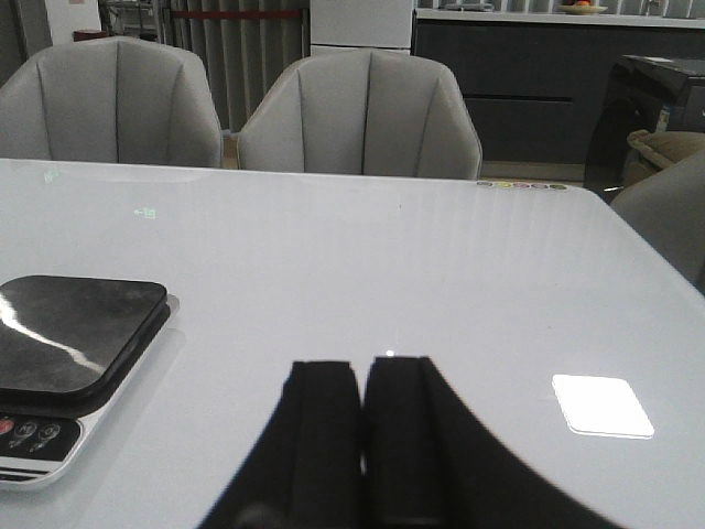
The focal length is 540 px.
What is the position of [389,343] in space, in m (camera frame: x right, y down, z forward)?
(0.034, 0.077, 0.457)

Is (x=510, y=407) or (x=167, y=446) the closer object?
(x=167, y=446)

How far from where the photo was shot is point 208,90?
1119mm

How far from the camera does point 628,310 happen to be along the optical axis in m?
0.516

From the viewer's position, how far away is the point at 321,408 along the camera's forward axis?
91 mm

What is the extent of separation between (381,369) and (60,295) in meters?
0.403

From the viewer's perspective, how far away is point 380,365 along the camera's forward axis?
0.113m

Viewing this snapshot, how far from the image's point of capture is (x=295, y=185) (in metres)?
0.829

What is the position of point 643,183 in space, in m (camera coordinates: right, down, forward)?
(0.406, -0.094, 0.755)

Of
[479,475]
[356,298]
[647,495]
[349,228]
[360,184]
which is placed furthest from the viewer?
[360,184]

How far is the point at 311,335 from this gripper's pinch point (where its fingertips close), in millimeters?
351

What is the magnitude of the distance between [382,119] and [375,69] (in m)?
0.110

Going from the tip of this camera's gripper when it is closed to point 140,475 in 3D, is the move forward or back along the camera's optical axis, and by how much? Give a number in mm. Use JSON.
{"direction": "forward", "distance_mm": 207}

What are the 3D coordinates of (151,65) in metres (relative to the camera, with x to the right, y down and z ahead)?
(-0.413, -0.388, 1.140)

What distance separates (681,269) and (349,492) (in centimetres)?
76.7

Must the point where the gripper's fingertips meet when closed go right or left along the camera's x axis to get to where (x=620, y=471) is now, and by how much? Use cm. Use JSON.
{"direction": "right", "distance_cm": 16.5}

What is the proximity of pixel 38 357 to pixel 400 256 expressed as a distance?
14.51 inches

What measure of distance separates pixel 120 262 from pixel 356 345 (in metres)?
0.286

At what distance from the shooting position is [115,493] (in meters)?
0.311

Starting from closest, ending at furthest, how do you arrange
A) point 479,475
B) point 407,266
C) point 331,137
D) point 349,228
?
point 479,475
point 407,266
point 349,228
point 331,137

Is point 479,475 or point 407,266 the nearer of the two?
point 479,475

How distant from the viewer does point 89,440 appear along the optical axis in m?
0.323

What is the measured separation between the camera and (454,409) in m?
0.091

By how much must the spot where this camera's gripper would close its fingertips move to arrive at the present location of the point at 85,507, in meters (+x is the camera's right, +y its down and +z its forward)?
(-0.149, 0.109, 0.186)

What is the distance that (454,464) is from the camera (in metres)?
0.078

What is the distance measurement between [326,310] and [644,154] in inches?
53.91

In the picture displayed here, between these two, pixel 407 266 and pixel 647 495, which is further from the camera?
pixel 407 266
